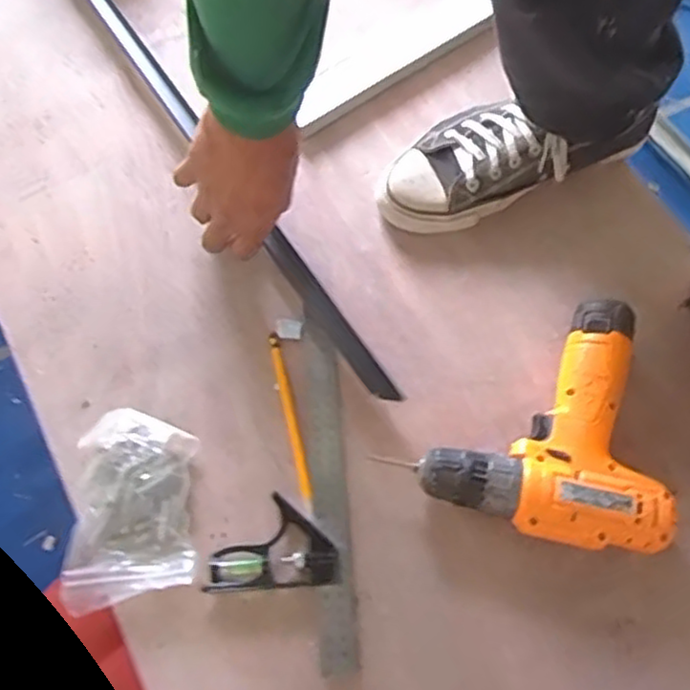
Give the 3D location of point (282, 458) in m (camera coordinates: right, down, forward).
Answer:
(-0.050, 0.090, 0.558)

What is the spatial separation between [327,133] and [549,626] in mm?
489

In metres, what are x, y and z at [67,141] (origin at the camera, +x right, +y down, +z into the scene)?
(-0.273, -0.200, 0.690)

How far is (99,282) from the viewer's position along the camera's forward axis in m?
0.622

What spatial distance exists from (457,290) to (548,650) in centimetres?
30.2

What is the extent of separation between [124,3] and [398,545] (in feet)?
2.093

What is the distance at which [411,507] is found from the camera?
54.8cm

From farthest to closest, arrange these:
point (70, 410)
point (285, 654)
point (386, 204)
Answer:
point (386, 204) → point (70, 410) → point (285, 654)

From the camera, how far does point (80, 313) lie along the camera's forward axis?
608 mm

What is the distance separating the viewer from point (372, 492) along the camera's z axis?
21.61 inches

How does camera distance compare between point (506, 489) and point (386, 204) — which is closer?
point (506, 489)

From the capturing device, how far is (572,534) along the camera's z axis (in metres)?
0.507

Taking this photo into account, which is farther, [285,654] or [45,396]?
[45,396]

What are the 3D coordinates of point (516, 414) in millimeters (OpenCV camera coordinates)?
(142, 57, 580)

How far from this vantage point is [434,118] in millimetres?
719

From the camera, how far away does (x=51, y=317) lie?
605mm

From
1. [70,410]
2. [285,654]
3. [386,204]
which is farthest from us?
[386,204]

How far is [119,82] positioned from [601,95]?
469mm

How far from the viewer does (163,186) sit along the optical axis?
0.663 metres

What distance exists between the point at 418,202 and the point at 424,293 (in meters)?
0.084

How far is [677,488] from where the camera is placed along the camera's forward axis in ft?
1.874

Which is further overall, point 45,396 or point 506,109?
point 506,109

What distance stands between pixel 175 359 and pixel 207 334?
0.035 meters
